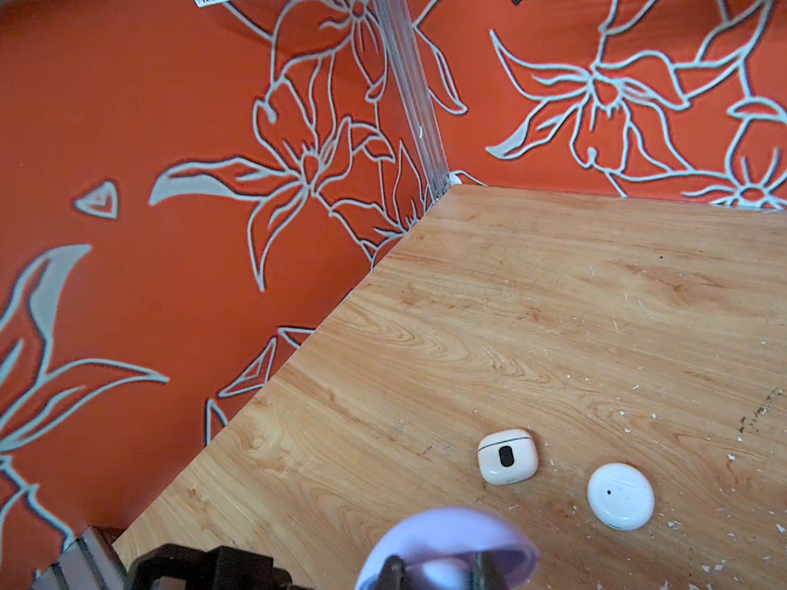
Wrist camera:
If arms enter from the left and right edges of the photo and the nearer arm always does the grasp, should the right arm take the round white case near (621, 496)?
yes

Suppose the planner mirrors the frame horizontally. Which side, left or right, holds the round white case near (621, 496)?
left

